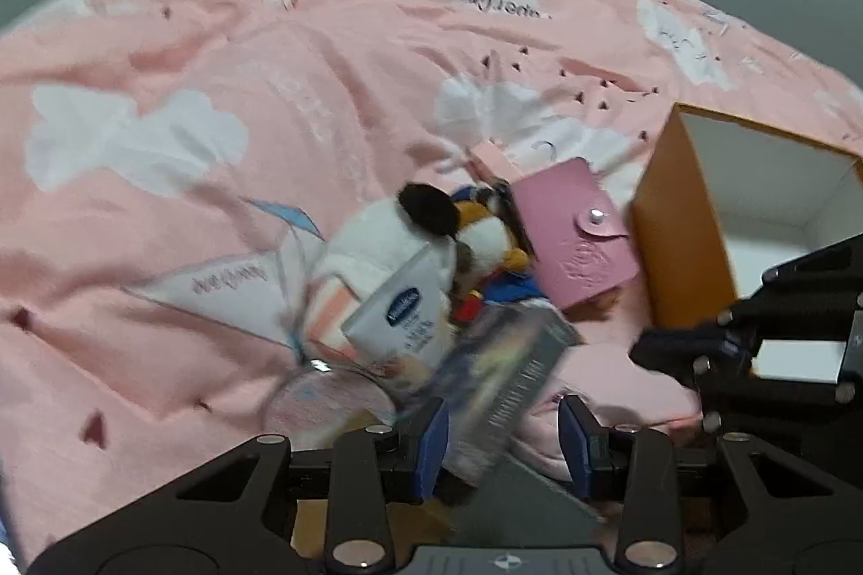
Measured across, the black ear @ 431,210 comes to 2.4 centimeters.
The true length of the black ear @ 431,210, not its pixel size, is 3.7 centimeters.
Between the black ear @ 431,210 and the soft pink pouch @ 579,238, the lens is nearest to the black ear.
